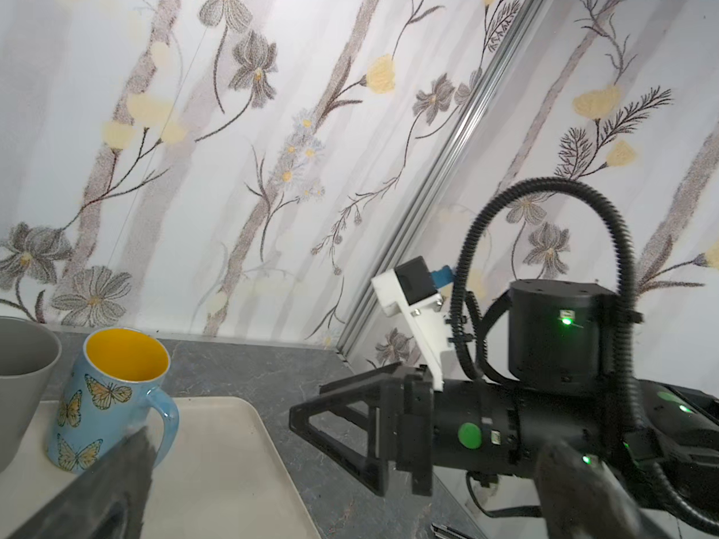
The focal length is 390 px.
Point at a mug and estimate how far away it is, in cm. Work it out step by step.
Pixel: (113, 388)
Edges: (64, 389), (178, 423)
Size in the image = √((178 - 64)² + (423 - 389)²) = 119 px
Physical size ≈ 11.3 cm
Depth = focal length · physical size / size in the image = 390 · 11.3 / 119 = 37.0 cm
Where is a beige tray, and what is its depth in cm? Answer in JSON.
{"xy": [228, 525], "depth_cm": 42.3}
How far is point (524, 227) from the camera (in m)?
0.800
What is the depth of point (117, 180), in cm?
55.9
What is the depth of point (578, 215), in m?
0.742
